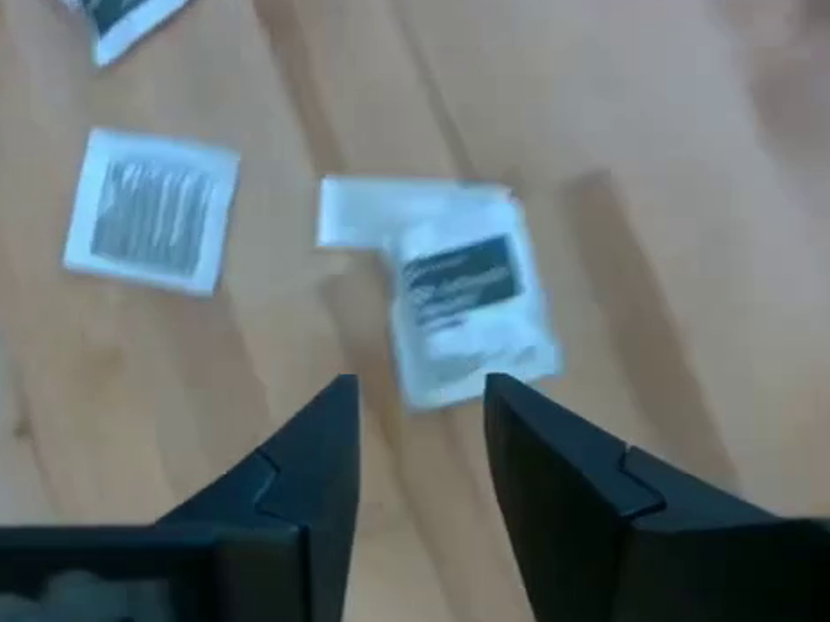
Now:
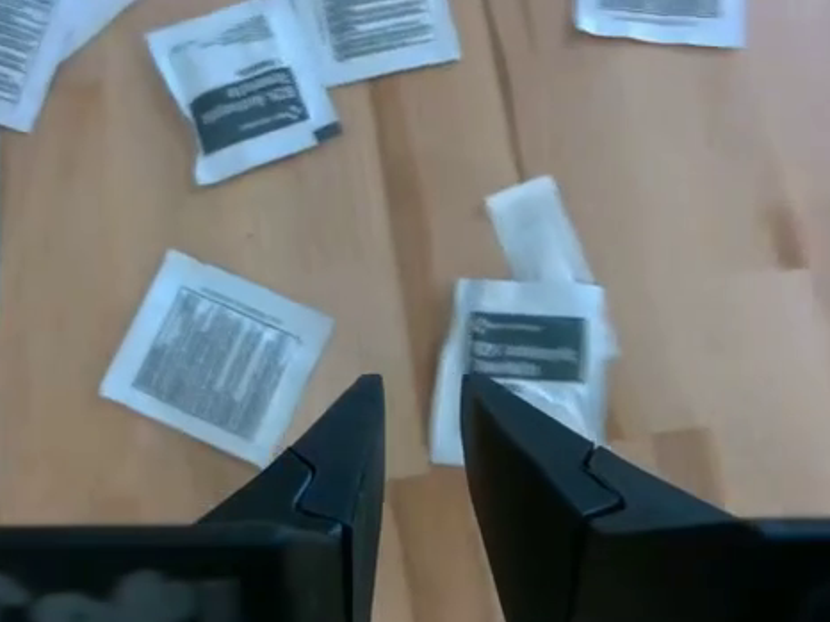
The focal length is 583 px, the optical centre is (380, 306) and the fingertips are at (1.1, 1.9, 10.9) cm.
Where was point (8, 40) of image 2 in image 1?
out of view
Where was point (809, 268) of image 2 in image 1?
out of view
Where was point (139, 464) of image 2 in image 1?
[114, 317]
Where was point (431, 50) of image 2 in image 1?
out of view
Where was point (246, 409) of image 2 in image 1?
[183, 248]
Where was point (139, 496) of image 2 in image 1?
[121, 346]
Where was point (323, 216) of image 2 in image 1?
[211, 65]
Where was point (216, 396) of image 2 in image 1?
[157, 245]
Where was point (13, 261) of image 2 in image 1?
out of view
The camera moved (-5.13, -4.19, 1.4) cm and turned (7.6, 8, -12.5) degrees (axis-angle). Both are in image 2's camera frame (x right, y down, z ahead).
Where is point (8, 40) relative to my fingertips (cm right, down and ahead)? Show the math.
Same point in image 1: out of view, so can't triangulate
Depth by eye ≈ 19.3 cm
Right of the camera ≈ -12.5 cm
Down from the camera ≈ -8.9 cm
From the fingertips = (right, down, depth) − fingertips = (-12.5, -8.9, 19.3) − (1.1, 1.9, 10.9) = (-13.6, -10.8, 8.4) cm
Would the fingertips close on that exact spot? no
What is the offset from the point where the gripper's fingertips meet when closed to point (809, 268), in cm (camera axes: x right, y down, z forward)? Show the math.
Same point in image 1: out of view, so can't triangulate
Depth by eye ≈ 18.5 cm
Right of the camera ≈ 13.8 cm
Down from the camera ≈ -1.2 cm
From the fingertips = (right, down, depth) − fingertips = (13.8, -1.2, 18.5) − (1.1, 1.9, 10.9) = (12.7, -3.1, 7.6) cm
Would the fingertips close on that exact spot? no
